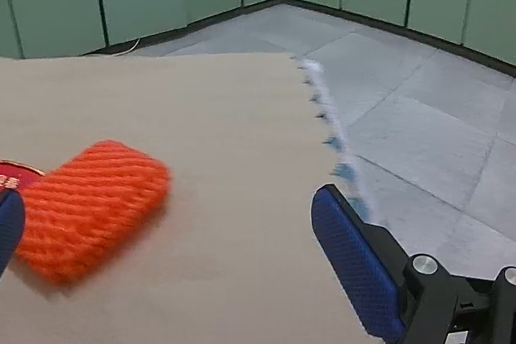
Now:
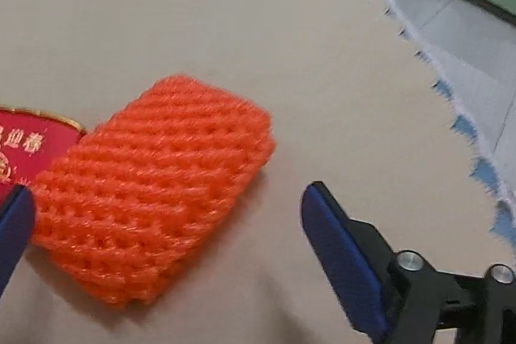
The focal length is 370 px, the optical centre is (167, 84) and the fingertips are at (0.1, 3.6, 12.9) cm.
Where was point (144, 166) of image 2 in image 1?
[72, 194]
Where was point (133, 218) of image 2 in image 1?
[61, 223]
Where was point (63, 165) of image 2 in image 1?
[25, 193]
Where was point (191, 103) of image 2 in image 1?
[109, 158]
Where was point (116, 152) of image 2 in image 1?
[57, 186]
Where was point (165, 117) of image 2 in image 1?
[91, 166]
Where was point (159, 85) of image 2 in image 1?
[93, 146]
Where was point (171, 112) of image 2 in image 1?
[95, 163]
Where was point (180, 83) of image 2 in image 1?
[107, 145]
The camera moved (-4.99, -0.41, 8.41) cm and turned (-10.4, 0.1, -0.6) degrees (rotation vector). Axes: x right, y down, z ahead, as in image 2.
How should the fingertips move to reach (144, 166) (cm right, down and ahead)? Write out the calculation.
Same point in image 1: (72, 194)
Lens distortion: too large to triangulate
Depth ≈ 13.8 cm
Right of the camera = (x − centre x) × depth ÷ focal length = (144 − 167) × 13.8 ÷ 370 = -0.9 cm
Down from the camera = (y − centre y) × depth ÷ focal length = (166 − 84) × 13.8 ÷ 370 = 3.1 cm
Offset = (right, down, depth) − fingertips = (-0.9, 3.1, 13.8) − (0.1, 3.6, 12.9) = (-1.0, -0.5, 0.9) cm
Between the fingers? maybe
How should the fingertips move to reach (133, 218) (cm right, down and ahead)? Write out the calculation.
Same point in image 1: (61, 223)
Lens distortion: too large to triangulate
Depth ≈ 12.1 cm
Right of the camera ≈ -1.2 cm
Down from the camera ≈ 4.6 cm
Offset = (right, down, depth) − fingertips = (-1.2, 4.6, 12.1) − (0.1, 3.6, 12.9) = (-1.3, 1.0, -0.8) cm
Between the fingers? yes
